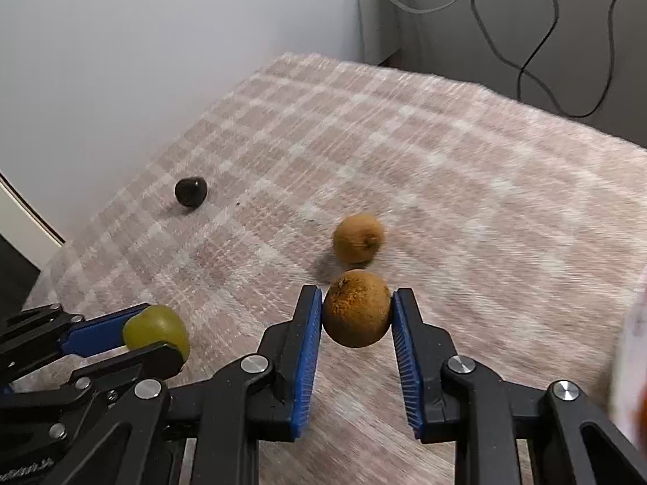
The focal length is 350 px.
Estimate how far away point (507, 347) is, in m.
0.143
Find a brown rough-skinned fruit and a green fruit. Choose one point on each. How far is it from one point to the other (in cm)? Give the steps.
Brown rough-skinned fruit: pixel (358, 300), depth ≈ 11.3 cm
Green fruit: pixel (158, 323), depth ≈ 13.9 cm
Gap across the image ≈ 9.5 cm
Depth gap = 13.9 - 11.3 = 2.6 cm
Total distance = √(gap across the image² + depth gap²) = √(9.5² + 2.6²) = 9.8 cm
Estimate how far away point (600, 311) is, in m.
0.140
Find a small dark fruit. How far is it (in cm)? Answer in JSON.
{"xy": [190, 189], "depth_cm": 24.1}
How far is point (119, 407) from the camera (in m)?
0.056
